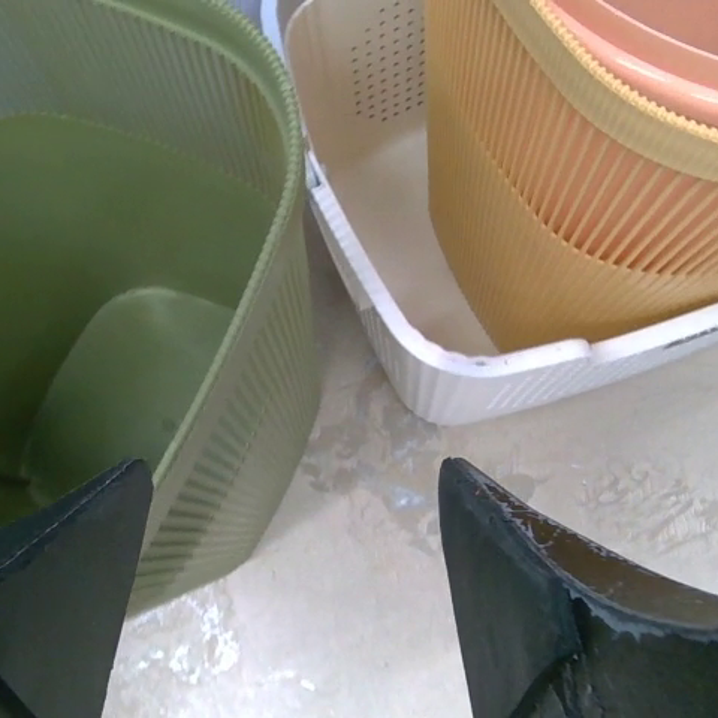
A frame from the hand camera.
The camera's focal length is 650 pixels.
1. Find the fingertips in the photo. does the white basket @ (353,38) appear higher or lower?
Higher.
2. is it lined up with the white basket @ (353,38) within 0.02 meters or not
Nope.
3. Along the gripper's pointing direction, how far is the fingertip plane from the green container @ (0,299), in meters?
0.219 meters.
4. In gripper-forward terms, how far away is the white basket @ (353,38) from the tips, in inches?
13.1 inches.
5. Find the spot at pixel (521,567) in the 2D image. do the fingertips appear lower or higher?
Higher.
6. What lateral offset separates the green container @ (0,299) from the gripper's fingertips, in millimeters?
Left by 199 millimeters.
